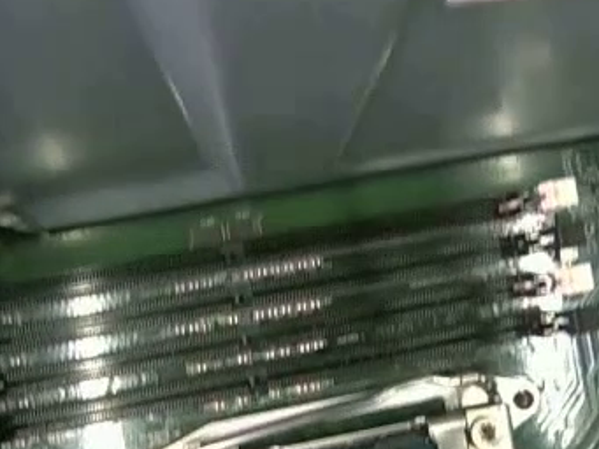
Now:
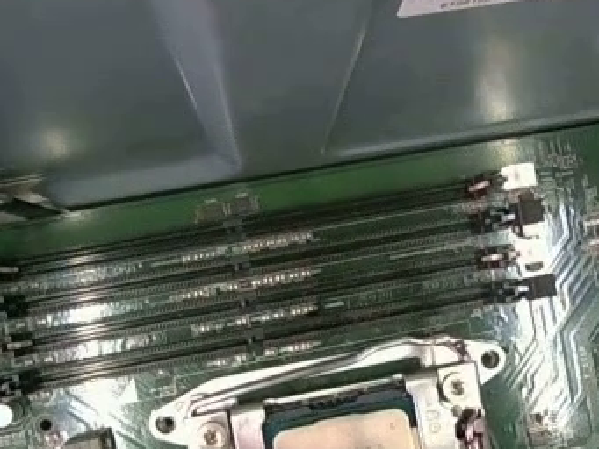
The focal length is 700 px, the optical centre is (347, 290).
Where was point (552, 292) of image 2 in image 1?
[595, 324]
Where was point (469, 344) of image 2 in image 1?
[500, 383]
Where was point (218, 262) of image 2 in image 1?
[216, 292]
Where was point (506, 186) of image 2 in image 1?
[543, 205]
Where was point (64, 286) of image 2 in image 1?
[40, 321]
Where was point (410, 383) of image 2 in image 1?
[434, 427]
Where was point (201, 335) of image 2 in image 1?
[196, 375]
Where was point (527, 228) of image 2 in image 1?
[565, 252]
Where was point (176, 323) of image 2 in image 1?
[168, 361]
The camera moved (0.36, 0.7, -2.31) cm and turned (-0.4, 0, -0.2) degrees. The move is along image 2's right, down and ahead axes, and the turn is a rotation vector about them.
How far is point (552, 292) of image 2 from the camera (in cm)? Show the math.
Same point in image 1: (595, 324)
Lens distortion: small
Corrected for the turn = (595, 324) rotated by (0.4, 0, 0.2) degrees = (595, 320)
Parallax in x = 595 − 552 = 43 px
Pixels from centre = 595 − 347 = 248 px
Depth = (focal length × move right − pixels from centre × move ahead) ÷ parallax = (700 × 0.36 − 248 × (-2.31)) ÷ 43 = (252 − (-572.88)) ÷ 43 = 824.88 ÷ 43 = 19.2 cm
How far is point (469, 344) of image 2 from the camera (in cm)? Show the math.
Same point in image 1: (500, 383)
Lens distortion: small
Corrected for the turn = (500, 383) rotated by (0.4, 0, 0.2) degrees = (500, 379)
Parallax in y = 379 − 344 = 35 px
Pixels from centre = 379 − 290 = 89 px
Depth = (focal length × move down − pixels from centre × move ahead) ÷ parallax = (700 × 0.7 − 89 × (-2.31)) ÷ 35 = (490 − (-205.59)) ÷ 35 = 695.59 ÷ 35 = 19.9 cm
